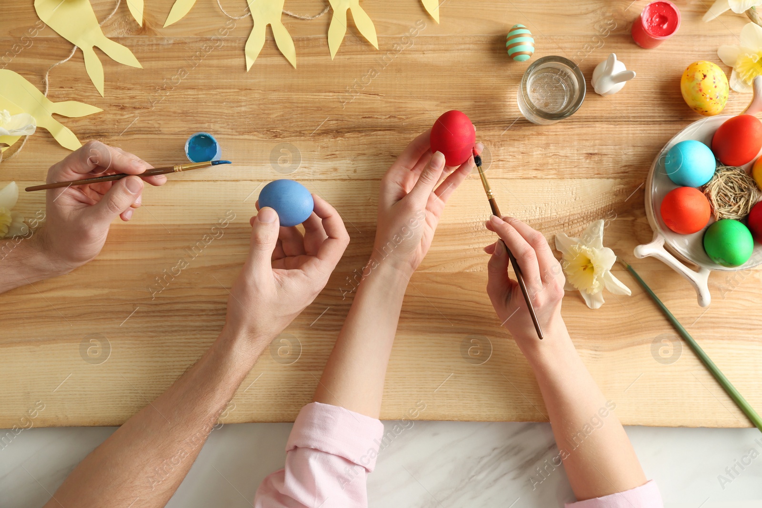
> How wide is the blue painted egg near column 287, row 201, so I know how far to open the claw in cm?
4.2
> Would the glass jar of water near column 551, row 90 make it through a 3 cm-wide passage?
no
> Tell me the actual length of the second paintbrush near column 124, row 174. Give it in cm.
19.9
> How wide does the red painted egg near column 453, row 137 measure in cm?
4.3
> How much distance separates the camera from the red painted egg near column 453, row 137 in cm?
54.3
> I'm wondering how far the glass jar of water near column 551, row 90 is from the second paintbrush near column 124, row 174. Give it in cm.
44.9
> how far is it the red painted egg near column 453, row 137 to the blue painted egg near column 287, row 201
Give it in cm.
17.1
